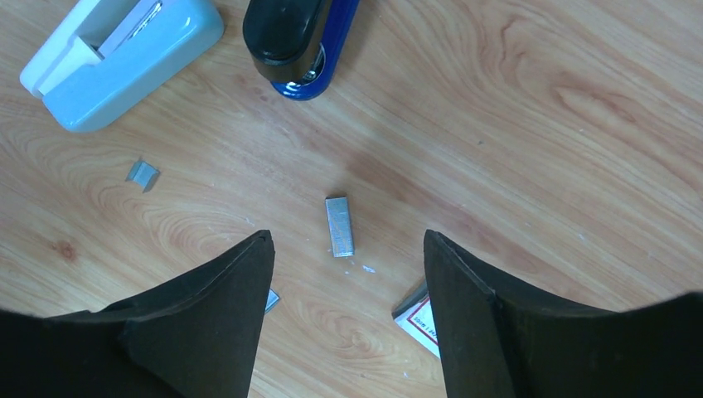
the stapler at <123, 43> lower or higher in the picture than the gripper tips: Higher
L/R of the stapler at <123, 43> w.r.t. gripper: Left
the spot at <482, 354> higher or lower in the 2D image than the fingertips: Lower
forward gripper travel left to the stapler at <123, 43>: 9.4 cm
